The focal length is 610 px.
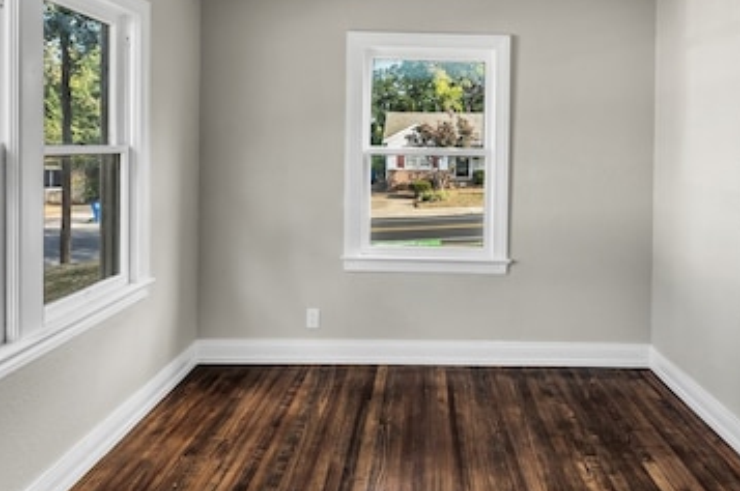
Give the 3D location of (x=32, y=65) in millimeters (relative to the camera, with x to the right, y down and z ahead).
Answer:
(-1276, -701, 2419)

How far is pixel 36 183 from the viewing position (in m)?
2.51

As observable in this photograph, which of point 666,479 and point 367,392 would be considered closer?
point 666,479

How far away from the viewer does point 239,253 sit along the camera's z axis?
163 inches

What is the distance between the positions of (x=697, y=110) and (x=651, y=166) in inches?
26.5

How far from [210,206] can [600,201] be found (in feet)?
8.41

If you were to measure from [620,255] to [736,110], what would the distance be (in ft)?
4.44

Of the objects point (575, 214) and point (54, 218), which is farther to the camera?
point (575, 214)

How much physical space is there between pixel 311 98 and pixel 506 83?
4.18 feet

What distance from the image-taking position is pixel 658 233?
377 cm

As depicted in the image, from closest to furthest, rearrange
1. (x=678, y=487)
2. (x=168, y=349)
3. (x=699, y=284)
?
(x=678, y=487), (x=699, y=284), (x=168, y=349)

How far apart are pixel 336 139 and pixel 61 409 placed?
6.90 ft

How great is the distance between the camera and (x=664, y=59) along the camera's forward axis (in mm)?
3568

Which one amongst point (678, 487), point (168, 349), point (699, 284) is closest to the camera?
point (678, 487)

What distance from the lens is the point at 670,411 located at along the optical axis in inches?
131

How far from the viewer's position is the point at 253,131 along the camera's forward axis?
4.02 meters

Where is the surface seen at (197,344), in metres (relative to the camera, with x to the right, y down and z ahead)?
(-1.09, 0.62, 4.21)

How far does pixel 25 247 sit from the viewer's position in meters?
2.47

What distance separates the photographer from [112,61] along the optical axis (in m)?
3.17

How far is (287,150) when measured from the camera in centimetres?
401

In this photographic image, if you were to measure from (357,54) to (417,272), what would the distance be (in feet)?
4.83

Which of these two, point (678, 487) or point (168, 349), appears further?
point (168, 349)

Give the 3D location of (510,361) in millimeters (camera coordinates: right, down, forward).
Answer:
(944, 750, 4026)
